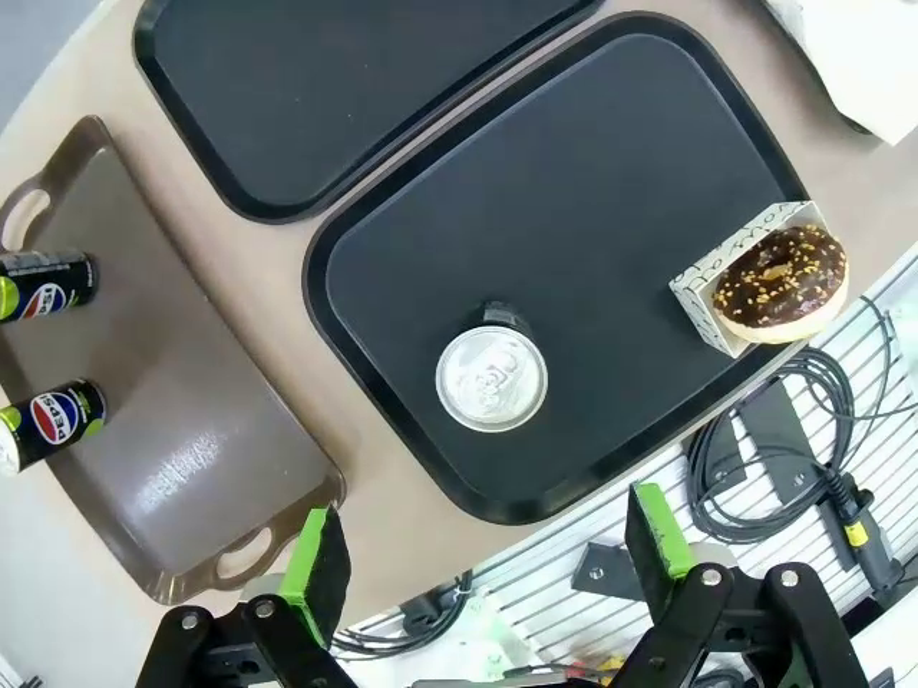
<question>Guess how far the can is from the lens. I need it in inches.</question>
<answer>9.9</answer>
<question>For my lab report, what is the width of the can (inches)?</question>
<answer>2.1</answer>
